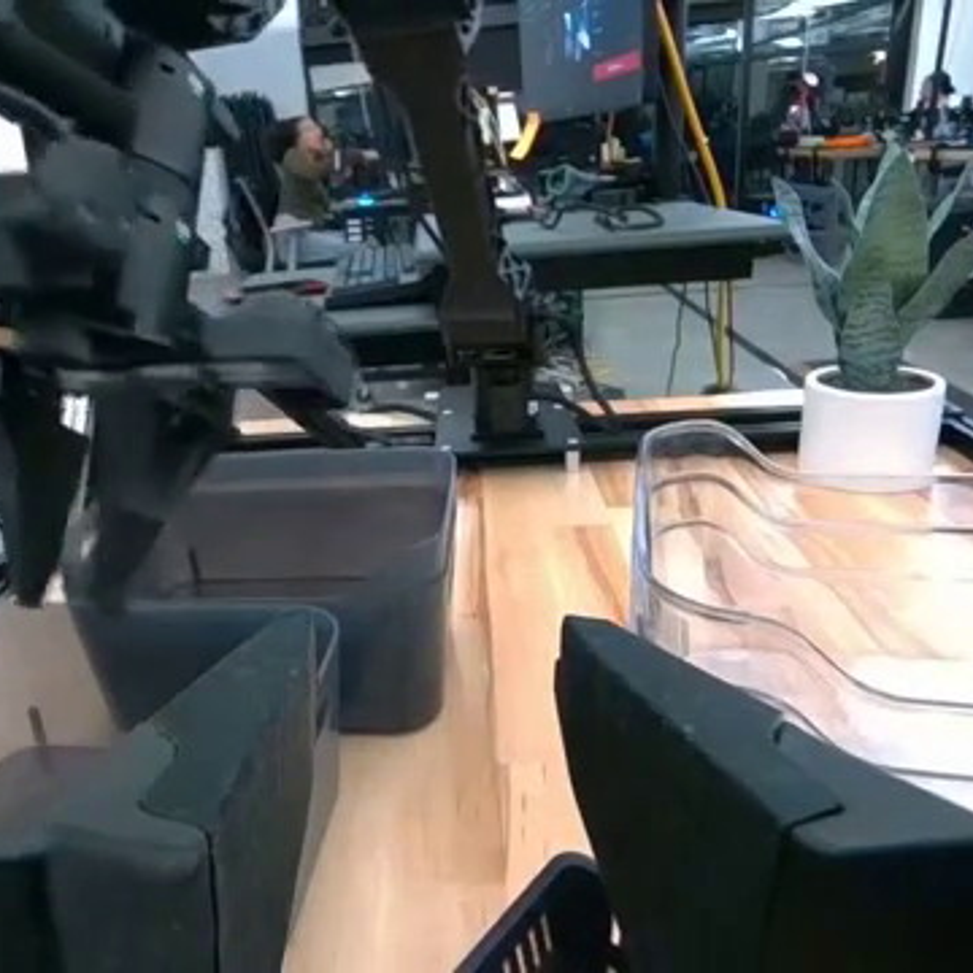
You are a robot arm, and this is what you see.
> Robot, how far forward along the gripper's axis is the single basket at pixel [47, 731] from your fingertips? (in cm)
28.6 centimeters
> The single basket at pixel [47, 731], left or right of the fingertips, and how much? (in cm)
left: 17.6 centimeters
